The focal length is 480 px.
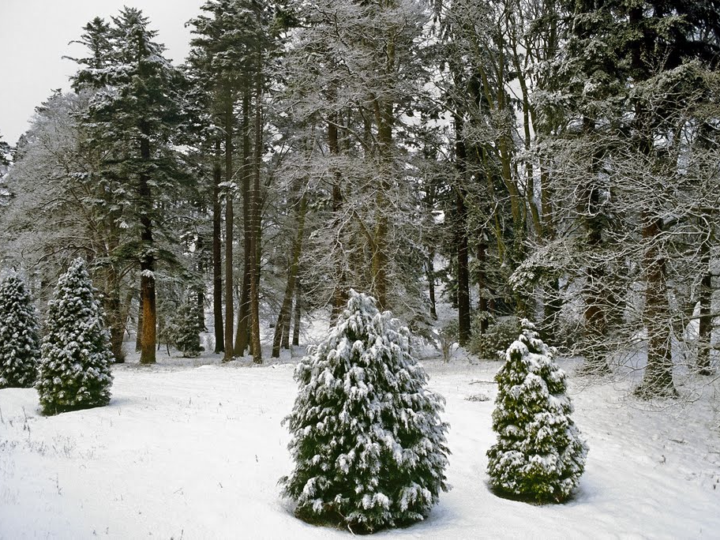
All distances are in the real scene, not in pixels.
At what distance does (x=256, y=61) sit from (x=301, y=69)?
737cm

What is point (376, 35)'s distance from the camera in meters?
13.5

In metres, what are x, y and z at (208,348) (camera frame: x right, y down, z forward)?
(-9.81, 5.08, 31.39)

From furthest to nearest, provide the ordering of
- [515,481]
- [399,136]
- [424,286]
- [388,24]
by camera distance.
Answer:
1. [424,286]
2. [399,136]
3. [388,24]
4. [515,481]

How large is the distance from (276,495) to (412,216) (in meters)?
9.93

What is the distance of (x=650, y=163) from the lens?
8.55 m

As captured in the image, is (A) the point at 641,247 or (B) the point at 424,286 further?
(B) the point at 424,286

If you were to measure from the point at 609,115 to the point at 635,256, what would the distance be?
3967 mm

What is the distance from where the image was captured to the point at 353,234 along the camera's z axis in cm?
1443

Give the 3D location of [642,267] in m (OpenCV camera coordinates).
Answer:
(5.39, -0.05, 9.01)

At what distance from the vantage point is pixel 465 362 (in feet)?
55.2

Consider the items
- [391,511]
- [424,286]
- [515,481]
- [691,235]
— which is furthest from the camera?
[424,286]

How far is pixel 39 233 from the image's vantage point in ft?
64.8

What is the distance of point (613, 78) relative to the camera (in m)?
11.3

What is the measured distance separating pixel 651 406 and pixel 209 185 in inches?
856

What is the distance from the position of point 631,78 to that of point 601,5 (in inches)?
91.6

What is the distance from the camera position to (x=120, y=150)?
21.1m

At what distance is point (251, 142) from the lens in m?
22.9

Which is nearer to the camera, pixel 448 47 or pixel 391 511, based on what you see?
pixel 391 511

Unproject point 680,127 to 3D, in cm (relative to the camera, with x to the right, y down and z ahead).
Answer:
(631, -281, 928)

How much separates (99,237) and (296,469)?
747 inches

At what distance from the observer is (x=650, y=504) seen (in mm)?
6534

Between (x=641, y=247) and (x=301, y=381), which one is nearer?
(x=301, y=381)
